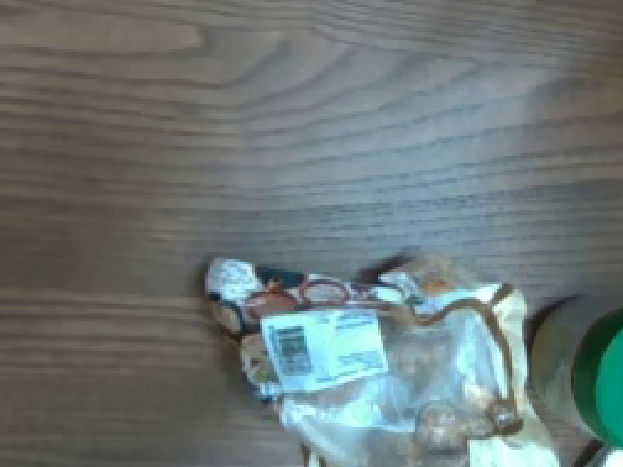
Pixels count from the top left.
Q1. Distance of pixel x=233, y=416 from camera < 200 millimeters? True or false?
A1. False

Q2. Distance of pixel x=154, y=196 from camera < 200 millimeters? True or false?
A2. False

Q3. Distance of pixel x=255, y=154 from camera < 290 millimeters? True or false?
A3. False

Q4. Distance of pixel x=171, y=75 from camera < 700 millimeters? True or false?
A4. True

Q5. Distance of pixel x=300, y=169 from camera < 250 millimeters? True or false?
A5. False

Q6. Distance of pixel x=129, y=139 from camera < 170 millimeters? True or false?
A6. False

